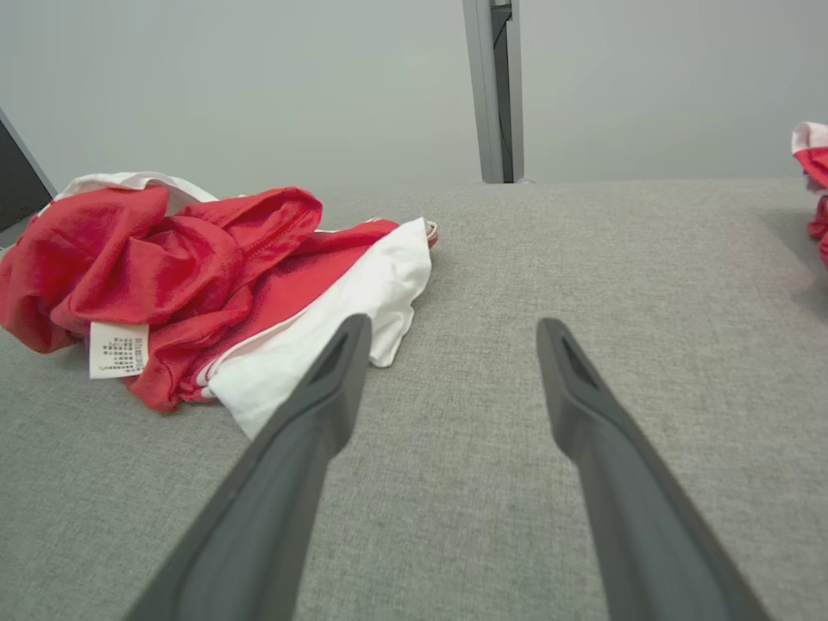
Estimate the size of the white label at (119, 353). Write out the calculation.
Actual span ≈ 2.7 cm
Edges: (119, 324), (119, 377)
Span in pixels = 377 - 324 = 53 px
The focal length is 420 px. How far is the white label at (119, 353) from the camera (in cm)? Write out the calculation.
Depth = focal length · actual span / span in pixels = 420 · 2.7 / 53 = 21.4 cm
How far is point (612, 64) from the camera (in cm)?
56.2
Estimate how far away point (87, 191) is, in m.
0.240
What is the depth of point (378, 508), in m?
0.159
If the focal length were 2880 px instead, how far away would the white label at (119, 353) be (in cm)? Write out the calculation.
Depth = focal length · actual span / span in pixels = 2880 · 2.7 / 53 = 146.7 cm
